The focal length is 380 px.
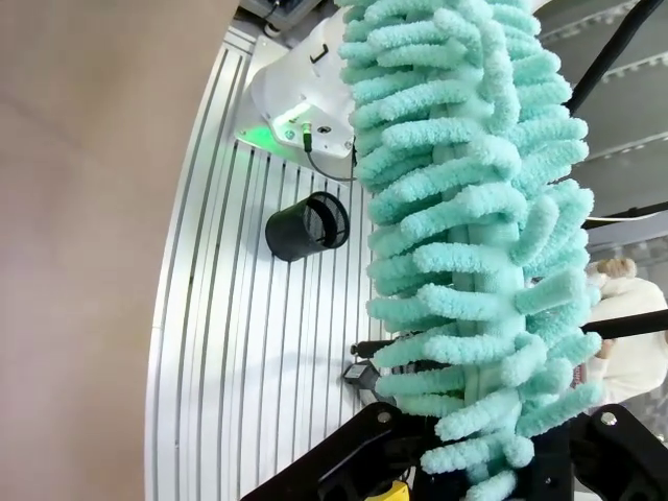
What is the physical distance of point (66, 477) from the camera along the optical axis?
0.493ft

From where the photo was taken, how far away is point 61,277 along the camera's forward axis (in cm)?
17.5

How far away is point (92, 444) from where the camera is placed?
0.553ft

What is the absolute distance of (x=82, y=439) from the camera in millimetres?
164

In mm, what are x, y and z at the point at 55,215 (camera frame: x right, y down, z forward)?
(-167, -32, 175)

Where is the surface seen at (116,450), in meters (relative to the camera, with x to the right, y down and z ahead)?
(-0.136, 0.109, 0.181)

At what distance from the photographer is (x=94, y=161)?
19.7cm

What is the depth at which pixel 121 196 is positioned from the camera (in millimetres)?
212

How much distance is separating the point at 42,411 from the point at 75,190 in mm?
131

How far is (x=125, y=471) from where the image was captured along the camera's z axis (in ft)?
0.60

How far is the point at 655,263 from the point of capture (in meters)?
1.69

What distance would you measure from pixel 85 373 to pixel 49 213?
0.311 ft

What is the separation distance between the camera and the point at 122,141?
0.702 ft

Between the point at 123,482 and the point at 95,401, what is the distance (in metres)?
0.06

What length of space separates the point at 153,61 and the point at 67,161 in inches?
4.37

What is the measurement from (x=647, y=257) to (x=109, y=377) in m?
2.51

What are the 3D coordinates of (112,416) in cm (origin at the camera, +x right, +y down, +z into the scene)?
(-13.6, 8.7, 18.3)

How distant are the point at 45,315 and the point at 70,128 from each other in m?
0.12
